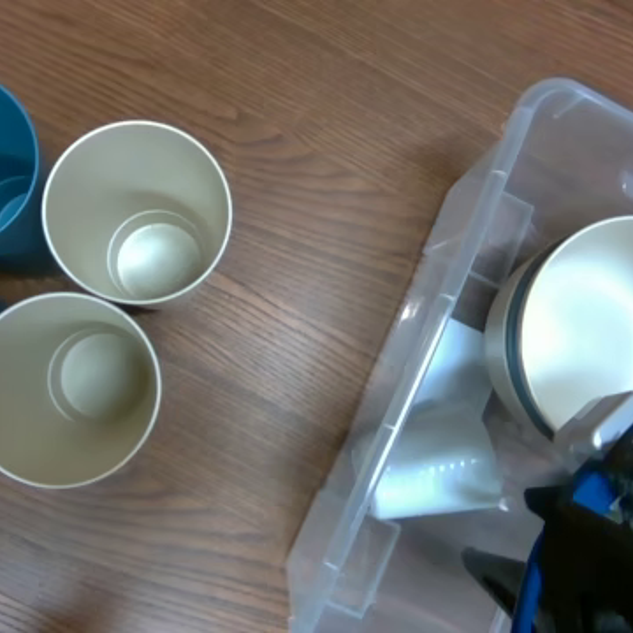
Looking at the picture, is the bowl at pixel x=621, y=315 to the right or to the left of the fingertips?
Right
Is it true that advancing the gripper 76 cm would make its fingertips overshoot the bowl at pixel x=621, y=315?
Yes
In the photo, do the fingertips sit to the right or to the left of the container at pixel x=582, y=166?
Left
From the container at pixel x=582, y=166, which vertical direction in the image leads to the bowl at pixel x=621, y=315? Say up or down.
Down
